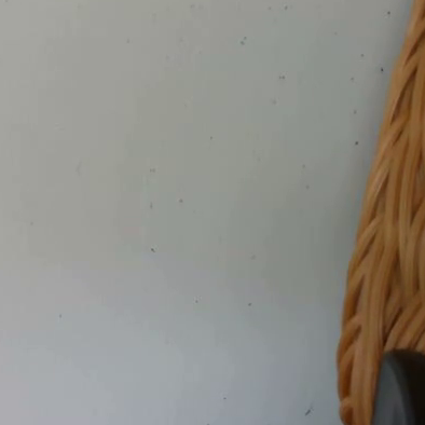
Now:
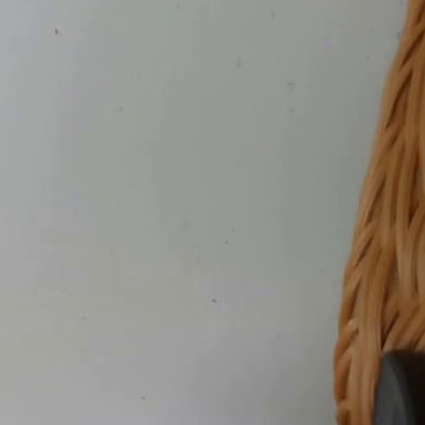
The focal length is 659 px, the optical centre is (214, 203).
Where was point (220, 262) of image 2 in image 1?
[179, 226]
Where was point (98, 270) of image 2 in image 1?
[69, 196]
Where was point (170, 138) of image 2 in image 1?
[170, 100]
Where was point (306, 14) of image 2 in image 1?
[321, 32]
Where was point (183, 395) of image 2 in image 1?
[109, 335]
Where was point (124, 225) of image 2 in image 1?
[105, 164]
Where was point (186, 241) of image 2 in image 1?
[155, 196]
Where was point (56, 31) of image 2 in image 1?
out of view
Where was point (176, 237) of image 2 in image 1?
[147, 190]
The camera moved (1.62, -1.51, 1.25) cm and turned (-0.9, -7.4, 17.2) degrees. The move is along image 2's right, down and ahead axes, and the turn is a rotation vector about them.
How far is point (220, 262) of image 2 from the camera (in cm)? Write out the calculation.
In image 1: (179, 226)
Lens distortion: small
With the camera's turn undone = (179, 226) rotated by (0.9, 7.4, -17.2) degrees = (270, 212)
Parallax in x = 270 − 220 = 50 px
Pixels from centre = 270 − 214 = 56 px
Depth = (focal length × move right − pixels from centre × move ahead) / parallax = (659 × 1.62 − 56 × 1.25) / 50 = (1067.58 − 70) / 50 = 997.58 / 50 = 20.0 cm
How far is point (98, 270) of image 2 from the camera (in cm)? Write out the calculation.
In image 1: (69, 196)
Lens distortion: small
With the camera's turn undone = (69, 196) rotated by (0.9, 7.4, -17.2) degrees = (158, 216)
Parallax in x = 158 − 98 = 60 px
Pixels from centre = 158 − 214 = -56 px
Depth = (focal length × move right − pixels from centre × move ahead) / parallax = (659 × 1.62 − (-56) × 1.25) / 60 = (1067.58 − (-70)) / 60 = 1137.58 / 60 = 19.0 cm
